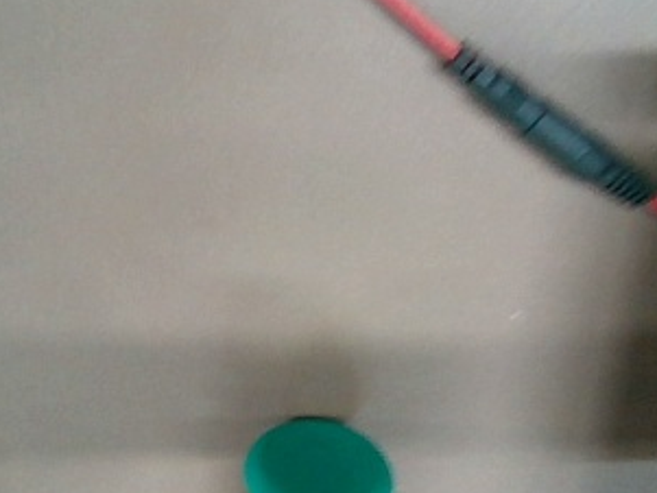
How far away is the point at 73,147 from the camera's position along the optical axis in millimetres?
195

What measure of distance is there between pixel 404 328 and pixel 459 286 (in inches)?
0.71

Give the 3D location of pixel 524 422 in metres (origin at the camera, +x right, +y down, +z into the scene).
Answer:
(0.055, 0.049, 0.235)

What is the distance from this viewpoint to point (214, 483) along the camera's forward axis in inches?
9.34

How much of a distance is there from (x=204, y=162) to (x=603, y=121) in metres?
0.095

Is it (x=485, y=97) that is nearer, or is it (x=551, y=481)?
(x=485, y=97)

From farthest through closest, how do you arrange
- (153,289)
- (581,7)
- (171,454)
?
(171,454)
(153,289)
(581,7)

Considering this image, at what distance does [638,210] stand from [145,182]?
4.78 inches

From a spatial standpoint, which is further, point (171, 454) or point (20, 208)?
point (171, 454)

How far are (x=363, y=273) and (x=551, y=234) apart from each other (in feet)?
0.158

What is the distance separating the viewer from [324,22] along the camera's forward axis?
188 mm

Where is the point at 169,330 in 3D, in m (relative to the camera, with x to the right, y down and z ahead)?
(-0.041, 0.022, 0.216)

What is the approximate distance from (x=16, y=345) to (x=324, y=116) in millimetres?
97

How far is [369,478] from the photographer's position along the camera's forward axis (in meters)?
0.211

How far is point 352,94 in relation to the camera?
0.195 metres

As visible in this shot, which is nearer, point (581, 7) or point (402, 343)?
point (581, 7)

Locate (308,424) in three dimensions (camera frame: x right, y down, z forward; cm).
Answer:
(-0.5, 4.8, 22.7)

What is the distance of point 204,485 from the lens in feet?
0.777

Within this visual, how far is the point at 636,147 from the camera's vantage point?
0.205 meters

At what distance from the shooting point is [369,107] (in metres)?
0.197

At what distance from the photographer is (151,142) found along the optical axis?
0.196m

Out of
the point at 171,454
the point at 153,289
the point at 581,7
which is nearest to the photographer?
the point at 581,7

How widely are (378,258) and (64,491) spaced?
0.110 m
